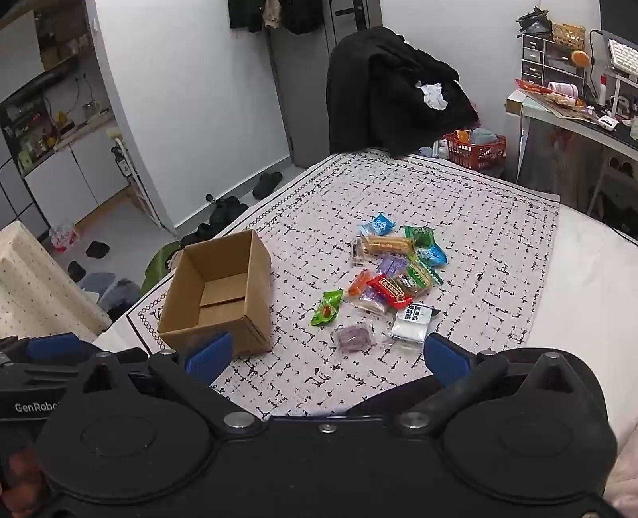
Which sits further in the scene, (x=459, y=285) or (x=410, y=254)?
(x=410, y=254)

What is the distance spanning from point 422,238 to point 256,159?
1.419 meters

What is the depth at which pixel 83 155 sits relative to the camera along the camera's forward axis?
163.2 cm

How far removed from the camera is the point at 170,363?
7.8 centimetres

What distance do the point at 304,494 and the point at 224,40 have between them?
1.716 meters

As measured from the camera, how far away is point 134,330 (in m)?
0.481

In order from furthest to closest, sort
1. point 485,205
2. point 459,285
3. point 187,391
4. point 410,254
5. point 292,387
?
point 485,205, point 410,254, point 459,285, point 292,387, point 187,391

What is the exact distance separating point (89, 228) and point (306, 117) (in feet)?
6.157

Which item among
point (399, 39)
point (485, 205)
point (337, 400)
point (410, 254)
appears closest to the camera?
point (337, 400)

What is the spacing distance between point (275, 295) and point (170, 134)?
3.895 feet

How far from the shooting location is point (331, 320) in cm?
43.7

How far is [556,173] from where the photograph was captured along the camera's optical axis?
0.721 metres

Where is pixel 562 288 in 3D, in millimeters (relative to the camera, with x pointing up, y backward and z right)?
(-44, -394, 405)

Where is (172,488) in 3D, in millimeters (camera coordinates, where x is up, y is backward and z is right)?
(-37, -33, -26)

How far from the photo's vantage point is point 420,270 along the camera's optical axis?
447mm

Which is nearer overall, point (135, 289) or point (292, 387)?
point (292, 387)

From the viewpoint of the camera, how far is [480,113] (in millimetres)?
919

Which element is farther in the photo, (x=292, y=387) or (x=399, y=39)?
(x=399, y=39)

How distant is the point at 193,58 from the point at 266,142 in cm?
70.3

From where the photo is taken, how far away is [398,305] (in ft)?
1.313

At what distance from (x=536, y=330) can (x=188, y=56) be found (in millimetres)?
1643

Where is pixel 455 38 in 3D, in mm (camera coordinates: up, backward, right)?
(823, -786, 467)

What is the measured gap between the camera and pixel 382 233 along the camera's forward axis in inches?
22.18
